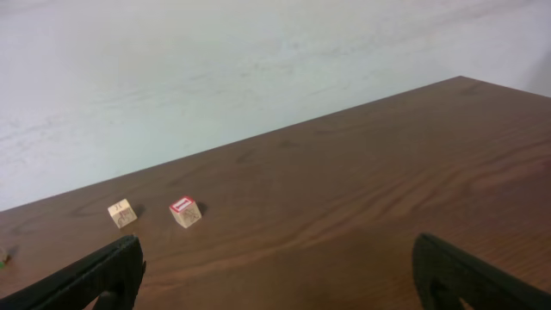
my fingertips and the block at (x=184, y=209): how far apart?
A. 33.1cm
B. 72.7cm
A. 33.1cm
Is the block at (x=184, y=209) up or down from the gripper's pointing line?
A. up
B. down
B. down
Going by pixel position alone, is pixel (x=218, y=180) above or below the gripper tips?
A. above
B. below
A. above
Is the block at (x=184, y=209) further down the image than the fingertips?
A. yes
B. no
B. no
